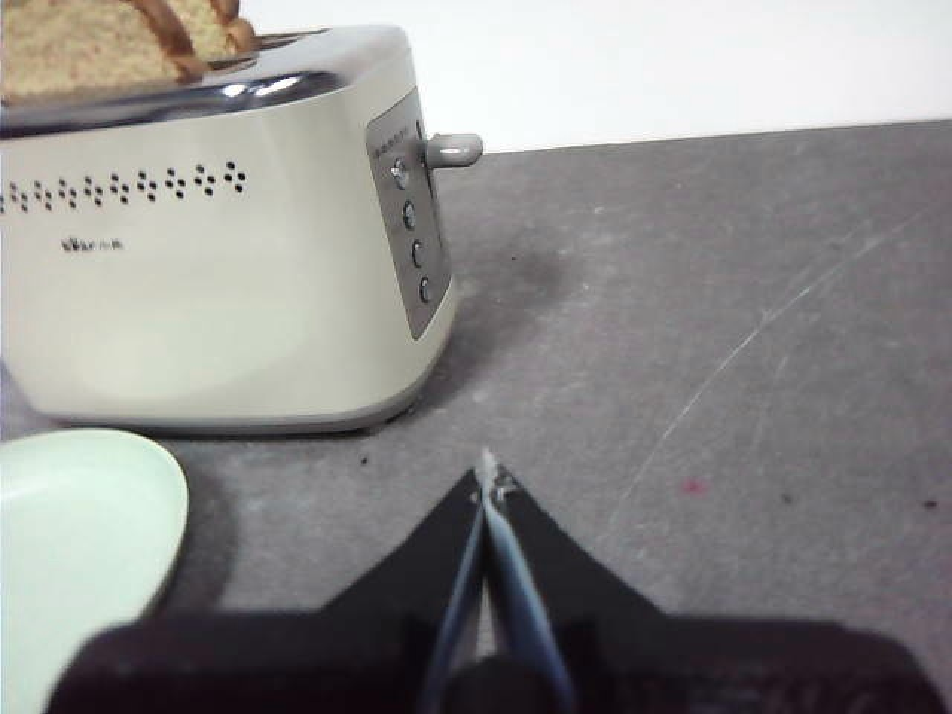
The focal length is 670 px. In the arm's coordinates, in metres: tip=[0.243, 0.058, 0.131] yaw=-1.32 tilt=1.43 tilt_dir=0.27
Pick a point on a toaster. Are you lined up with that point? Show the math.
Toaster: pixel (225, 240)
Going straight down, the gripper lands: below the image
Gap right in the image ≈ -0.114 m
Gap up in the image ≈ 0.175 m
Image right, in the arm's axes = (cos(yaw), sin(yaw)) = (cos(-1.32), sin(-1.32)) = (0.248, -0.969)
Image up, in the arm's axes = (-sin(yaw), cos(yaw)) = (0.969, 0.248)
Move = gap right × image right + gap up × image up = -0.114 × (0.248, -0.969) + 0.175 × (0.969, 0.248) = (0.141, 0.154) m
Target = tip + move = (0.243, 0.058) + (0.141, 0.154) = (0.384, 0.212) m
Distance to move = √(0.141² + 0.154²) = 0.209 m
Lined up (within 0.02 m)? 0.209 ≥ 0.02, so no
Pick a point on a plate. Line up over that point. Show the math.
Plate: pixel (75, 537)
Going straight down, the gripper lands: below the image
Gap right in the image ≈ -0.210 m
Gap up in the image ≈ 0.129 m
Image right, in the arm's axes = (cos(yaw), sin(yaw)) = (cos(-1.32), sin(-1.32)) = (0.248, -0.969)
Image up, in the arm's axes = (-sin(yaw), cos(yaw)) = (0.969, 0.248)
Move = gap right × image right + gap up × image up = -0.210 × (0.248, -0.969) + 0.129 × (0.969, 0.248) = (0.073, 0.235) m
Target = tip + move = (0.243, 0.058) + (0.073, 0.235) = (0.316, 0.293) m
Distance to move = √(0.073² + 0.235²) = 0.246 m
Already lined up (within 0.02 m)? 0.246 ≥ 0.02, so no
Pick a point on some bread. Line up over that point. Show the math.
Bread: pixel (89, 51)
Going straight down, the gripper lands: below the image
Gap right in the image ≈ -0.163 m
Gap up in the image ≈ 0.211 m
Image right, in the arm's axes = (cos(yaw), sin(yaw)) = (cos(-1.32), sin(-1.32)) = (0.248, -0.969)
Image up, in the arm's axes = (-sin(yaw), cos(yaw)) = (0.969, 0.248)
Move = gap right × image right + gap up × image up = -0.163 × (0.248, -0.969) + 0.211 × (0.969, 0.248) = (0.164, 0.210) m
Target = tip + move = (0.243, 0.058) + (0.164, 0.210) = (0.407, 0.268) m
Distance to move = √(0.164² + 0.210²) = 0.266 m
Already lined up (within 0.02 m)? 0.266 ≥ 0.02, so no
